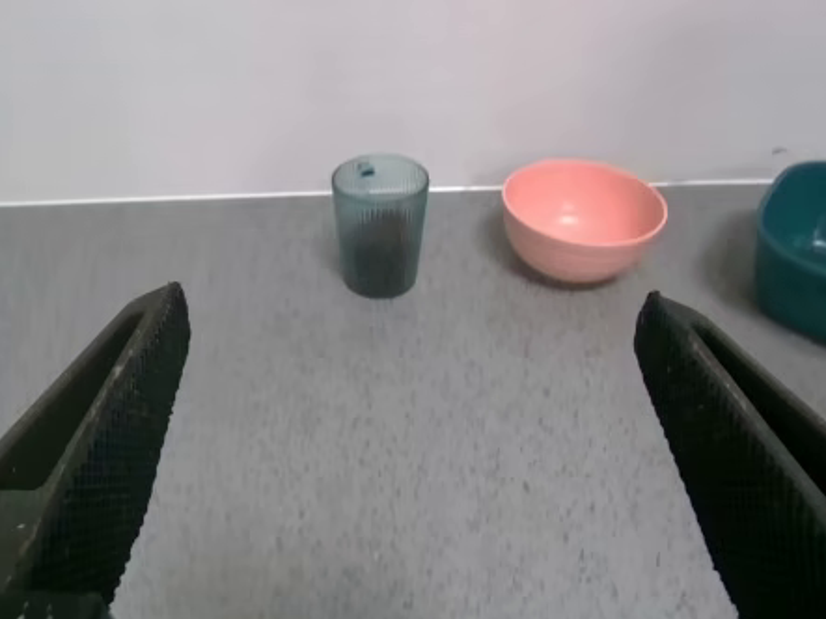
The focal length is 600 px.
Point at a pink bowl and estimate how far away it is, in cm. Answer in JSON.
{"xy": [586, 213], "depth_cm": 60.8}
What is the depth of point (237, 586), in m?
0.371
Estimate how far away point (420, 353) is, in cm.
51.5
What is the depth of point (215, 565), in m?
0.382
